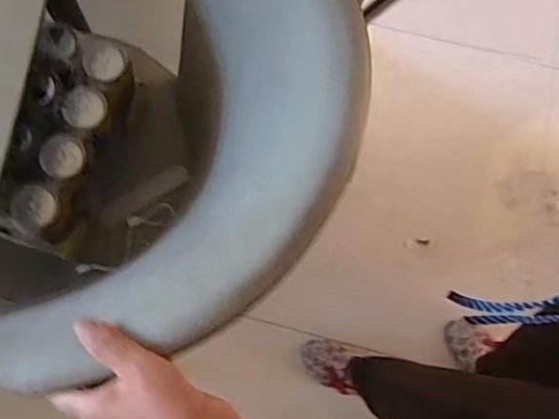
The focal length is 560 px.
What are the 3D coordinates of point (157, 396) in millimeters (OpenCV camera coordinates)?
(-75, 113, 330)

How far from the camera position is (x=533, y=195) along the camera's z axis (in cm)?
144.1

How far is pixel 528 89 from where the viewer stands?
1.517 m

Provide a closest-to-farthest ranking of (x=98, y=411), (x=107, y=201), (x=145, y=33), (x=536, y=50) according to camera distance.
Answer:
(x=98, y=411)
(x=107, y=201)
(x=145, y=33)
(x=536, y=50)

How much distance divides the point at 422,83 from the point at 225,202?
1.138m

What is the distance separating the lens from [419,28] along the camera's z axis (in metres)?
1.432

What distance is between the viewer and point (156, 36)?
0.990 m

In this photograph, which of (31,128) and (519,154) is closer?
(31,128)

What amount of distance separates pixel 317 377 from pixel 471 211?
21.05 inches

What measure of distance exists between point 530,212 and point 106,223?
1034 mm

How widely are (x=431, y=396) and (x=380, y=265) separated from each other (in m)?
0.417

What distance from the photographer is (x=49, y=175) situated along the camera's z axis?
23.90 inches

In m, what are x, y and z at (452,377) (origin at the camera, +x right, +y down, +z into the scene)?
(0.259, 0.259, 0.923)

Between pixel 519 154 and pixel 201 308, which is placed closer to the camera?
pixel 201 308

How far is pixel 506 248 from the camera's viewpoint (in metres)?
1.347

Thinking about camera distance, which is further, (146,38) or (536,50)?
(536,50)

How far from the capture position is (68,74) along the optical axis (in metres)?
0.640

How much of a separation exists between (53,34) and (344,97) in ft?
1.401

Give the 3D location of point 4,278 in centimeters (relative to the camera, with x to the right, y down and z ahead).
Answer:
(-37.9, 9.5, 71.7)

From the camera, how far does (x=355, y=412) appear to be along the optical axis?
1197 mm

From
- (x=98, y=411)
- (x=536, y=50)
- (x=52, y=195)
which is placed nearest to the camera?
(x=98, y=411)

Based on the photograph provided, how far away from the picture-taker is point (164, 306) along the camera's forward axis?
0.376 meters

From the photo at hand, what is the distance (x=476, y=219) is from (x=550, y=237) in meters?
0.155
